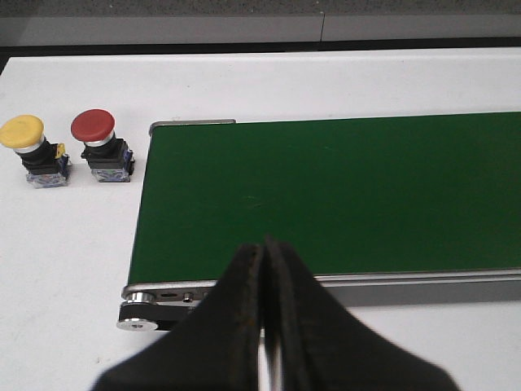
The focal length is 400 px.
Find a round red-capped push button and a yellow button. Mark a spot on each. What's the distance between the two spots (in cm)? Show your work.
Round red-capped push button: at (93, 125), depth ≈ 36.2 cm
Yellow button: at (22, 130), depth ≈ 36.0 cm
Offset across the image ≈ 6.2 cm
Depth offset = 36.2 − 36.0 = 0.2 cm
Distance = √(offset across the image² + depth offset²) = √(6.2² + 0.2²) = 6.2 cm
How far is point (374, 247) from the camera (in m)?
0.297
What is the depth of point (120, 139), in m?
0.398
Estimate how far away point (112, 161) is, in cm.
38.8
